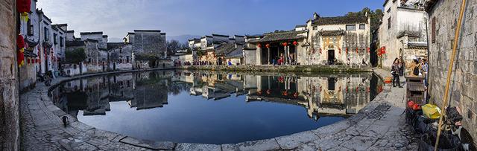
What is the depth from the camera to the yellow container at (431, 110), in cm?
462.5
